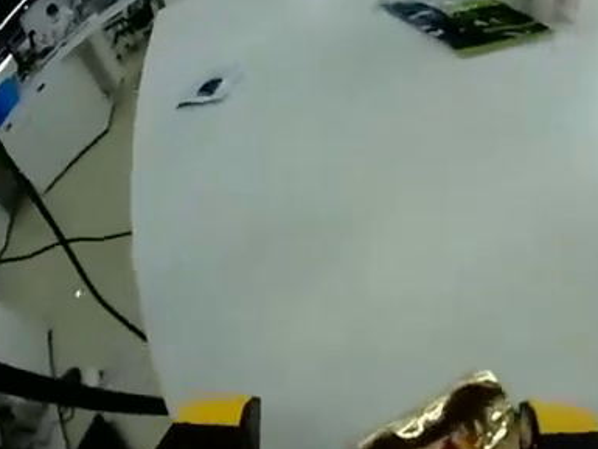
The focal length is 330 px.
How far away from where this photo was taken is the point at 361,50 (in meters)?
0.251

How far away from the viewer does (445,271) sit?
137 mm

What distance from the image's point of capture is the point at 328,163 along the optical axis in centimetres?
19.2

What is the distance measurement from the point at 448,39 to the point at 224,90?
20.0 centimetres

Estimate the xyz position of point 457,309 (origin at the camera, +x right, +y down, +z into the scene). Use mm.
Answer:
(67, 37, 126)

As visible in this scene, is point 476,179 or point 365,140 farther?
point 365,140

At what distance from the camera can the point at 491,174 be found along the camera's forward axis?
0.154 metres

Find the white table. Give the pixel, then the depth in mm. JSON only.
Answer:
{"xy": [471, 190], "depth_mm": 153}

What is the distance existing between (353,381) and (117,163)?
207.3cm

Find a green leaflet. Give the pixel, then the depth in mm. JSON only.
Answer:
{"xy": [468, 16], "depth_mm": 245}

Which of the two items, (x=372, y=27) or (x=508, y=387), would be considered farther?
(x=372, y=27)

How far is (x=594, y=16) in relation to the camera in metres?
0.221

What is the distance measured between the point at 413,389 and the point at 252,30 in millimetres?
397

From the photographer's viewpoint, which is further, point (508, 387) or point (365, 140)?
point (365, 140)

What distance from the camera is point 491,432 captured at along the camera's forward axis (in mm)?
95

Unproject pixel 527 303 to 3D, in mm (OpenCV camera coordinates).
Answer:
(99, 34, 116)

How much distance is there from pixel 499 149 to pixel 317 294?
0.130 meters

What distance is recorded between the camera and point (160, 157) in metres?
0.260

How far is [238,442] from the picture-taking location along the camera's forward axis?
3.07 inches
